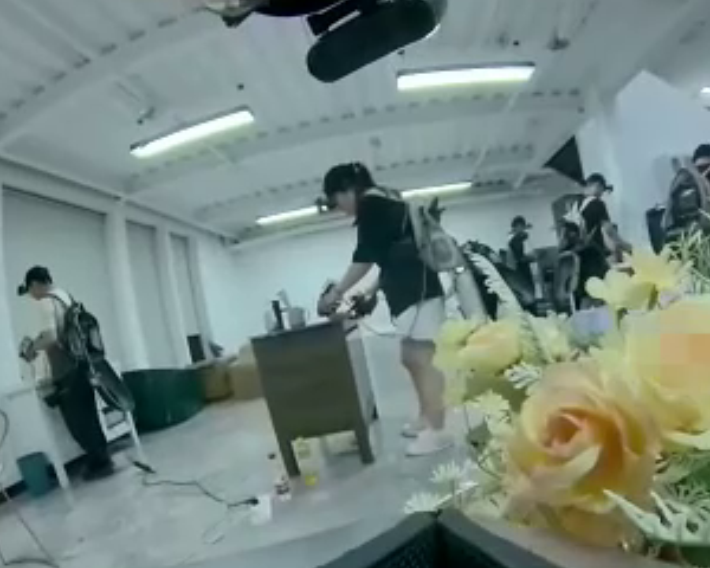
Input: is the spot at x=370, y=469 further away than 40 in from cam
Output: yep
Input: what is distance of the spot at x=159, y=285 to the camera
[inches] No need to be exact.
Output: 190 in
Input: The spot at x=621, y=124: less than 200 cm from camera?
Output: nope
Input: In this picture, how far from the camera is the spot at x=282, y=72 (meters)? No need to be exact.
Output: 2.87 m
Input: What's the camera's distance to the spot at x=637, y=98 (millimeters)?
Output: 3408 mm
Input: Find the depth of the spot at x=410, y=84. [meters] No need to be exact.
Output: 2.77 m
